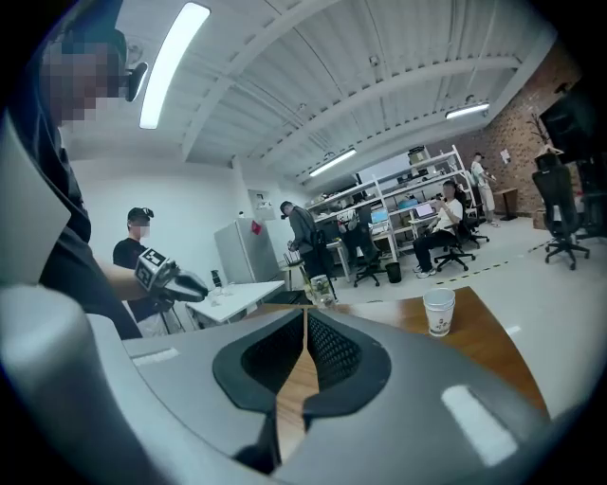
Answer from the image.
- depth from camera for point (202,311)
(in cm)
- Approx. 84.5 centimetres.
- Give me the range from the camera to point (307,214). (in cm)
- Approx. 188.2 centimetres.
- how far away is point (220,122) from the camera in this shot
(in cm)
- Approx. 145.7 centimetres.
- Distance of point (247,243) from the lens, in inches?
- Approx. 62.0 inches.
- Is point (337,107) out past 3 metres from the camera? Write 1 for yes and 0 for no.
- 0
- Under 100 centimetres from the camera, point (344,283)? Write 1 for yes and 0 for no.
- 0
